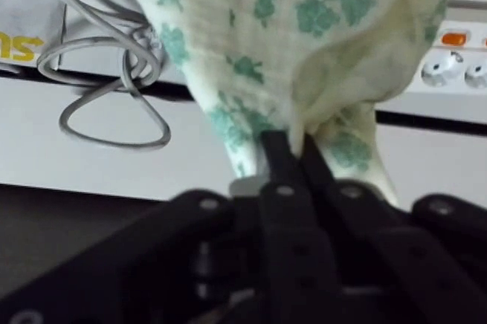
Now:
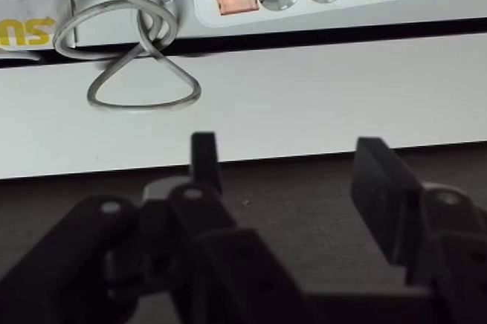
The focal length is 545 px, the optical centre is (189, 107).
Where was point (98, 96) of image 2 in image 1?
[70, 123]
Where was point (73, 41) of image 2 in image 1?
[56, 64]
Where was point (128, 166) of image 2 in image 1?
[83, 190]
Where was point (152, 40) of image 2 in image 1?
[132, 78]
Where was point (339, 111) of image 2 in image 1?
hidden
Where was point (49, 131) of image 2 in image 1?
[13, 143]
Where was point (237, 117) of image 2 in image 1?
[199, 164]
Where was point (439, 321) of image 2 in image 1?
on the gripper
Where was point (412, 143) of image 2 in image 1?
hidden
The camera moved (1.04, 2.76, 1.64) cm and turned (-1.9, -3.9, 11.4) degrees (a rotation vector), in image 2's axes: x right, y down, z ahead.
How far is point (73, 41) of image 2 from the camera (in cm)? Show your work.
Match in image 1: (56, 64)
Lens distortion: small
Corrected for the turn = (56, 64) rotated by (1.9, 3.9, -11.4) degrees = (87, 70)
Disparity in y = 70 - 41 = 29 px
Pixels from centre = 70 - 107 = -37 px
Depth = (focal length × move down - pixels from centre × move ahead) / disparity = (545 × 2.76 - (-37) × 1.64) / 29 = (1504.2 - (-60.68)) / 29 = 1564.88 / 29 = 54.0 cm
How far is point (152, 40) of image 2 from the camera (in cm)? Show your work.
Match in image 1: (132, 78)
Lens distortion: small
Corrected for the turn = (132, 78) rotated by (1.9, 3.9, -11.4) degrees = (163, 68)
Disparity in y = 68 - 40 = 28 px
Pixels from centre = 68 - 107 = -39 px
Depth = (focal length × move down - pixels from centre × move ahead) / disparity = (545 × 2.76 - (-39) × 1.64) / 28 = (1504.2 - (-63.96)) / 28 = 1568.16 / 28 = 56.0 cm
